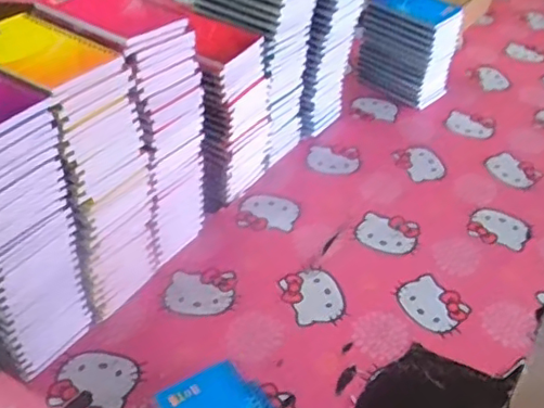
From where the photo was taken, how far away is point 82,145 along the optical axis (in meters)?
0.587

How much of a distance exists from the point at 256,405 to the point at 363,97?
675mm

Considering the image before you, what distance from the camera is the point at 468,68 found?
3.892ft

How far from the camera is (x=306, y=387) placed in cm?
66.7

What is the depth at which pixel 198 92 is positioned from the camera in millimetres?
719

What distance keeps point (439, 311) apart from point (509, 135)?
0.465 m

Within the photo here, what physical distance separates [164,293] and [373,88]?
0.574m

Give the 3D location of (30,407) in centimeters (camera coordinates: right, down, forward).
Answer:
(-23.6, 19.9, 63.6)

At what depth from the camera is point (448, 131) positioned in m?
1.073

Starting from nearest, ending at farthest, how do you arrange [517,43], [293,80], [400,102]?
[293,80]
[400,102]
[517,43]

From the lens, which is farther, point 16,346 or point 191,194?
point 191,194

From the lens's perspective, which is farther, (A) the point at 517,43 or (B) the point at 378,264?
(A) the point at 517,43

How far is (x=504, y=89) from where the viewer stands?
3.819 ft

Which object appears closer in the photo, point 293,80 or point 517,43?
point 293,80

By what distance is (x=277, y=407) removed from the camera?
25.58 inches

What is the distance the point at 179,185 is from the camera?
29.96 inches

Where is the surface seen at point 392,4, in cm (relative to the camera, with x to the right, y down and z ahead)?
(19.9, -32.7, 106.5)

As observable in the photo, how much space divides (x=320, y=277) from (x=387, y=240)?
12.1 cm

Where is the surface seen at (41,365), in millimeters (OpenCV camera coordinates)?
(-237, 166, 670)

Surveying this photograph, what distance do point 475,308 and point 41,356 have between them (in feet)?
1.627

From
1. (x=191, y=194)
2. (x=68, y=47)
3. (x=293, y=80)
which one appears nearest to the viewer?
(x=68, y=47)

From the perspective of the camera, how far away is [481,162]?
3.372ft

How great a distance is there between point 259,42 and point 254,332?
1.139 ft
